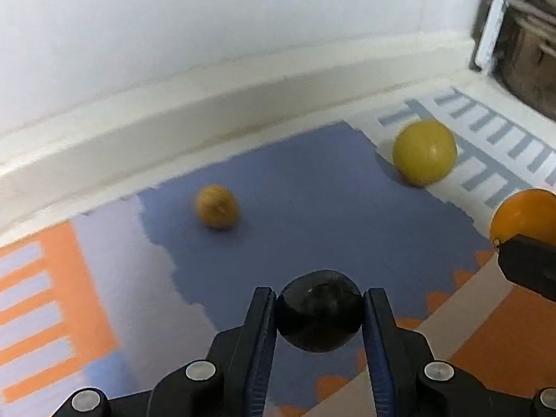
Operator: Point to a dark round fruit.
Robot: column 321, row 317
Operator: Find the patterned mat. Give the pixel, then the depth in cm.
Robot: column 311, row 200, 26.7 cm
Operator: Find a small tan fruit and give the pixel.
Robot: column 216, row 206
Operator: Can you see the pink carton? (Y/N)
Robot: N.
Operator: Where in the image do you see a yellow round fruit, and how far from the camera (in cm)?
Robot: column 424, row 152, 26.7 cm
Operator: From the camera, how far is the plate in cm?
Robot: I can't see the plate here.
